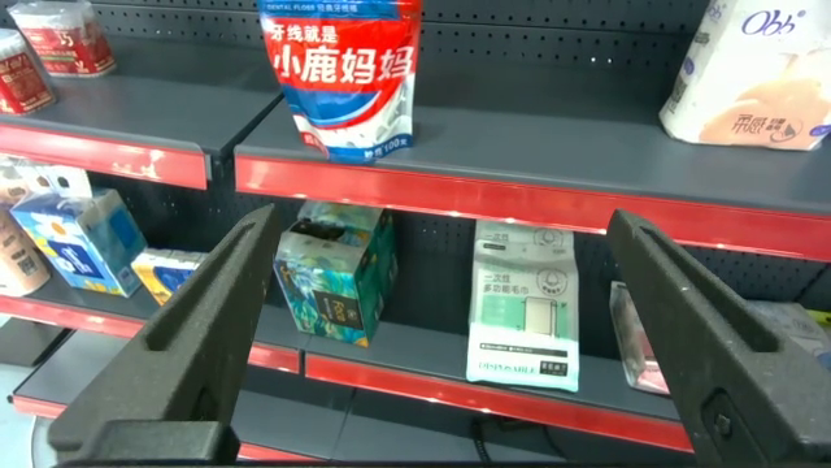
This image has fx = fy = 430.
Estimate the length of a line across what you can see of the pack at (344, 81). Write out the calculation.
Physical size ≈ 13.4 cm
Endpoints: (279, 81), (413, 81)
Size in the image = 413 - 279 = 134 px
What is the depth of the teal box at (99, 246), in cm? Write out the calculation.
Physical size ≈ 24.5 cm
Endpoints: (56, 194), (134, 289)
Size in the image = sqrt((134 - 56)^2 + (289 - 194)^2) = 123 px
Distance from the camera = focal length * physical size / size in the image = 430 * 24.5 / 123 = 85.7 cm
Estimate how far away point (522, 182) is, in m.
0.414
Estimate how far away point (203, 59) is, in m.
0.675
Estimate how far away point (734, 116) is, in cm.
42.9
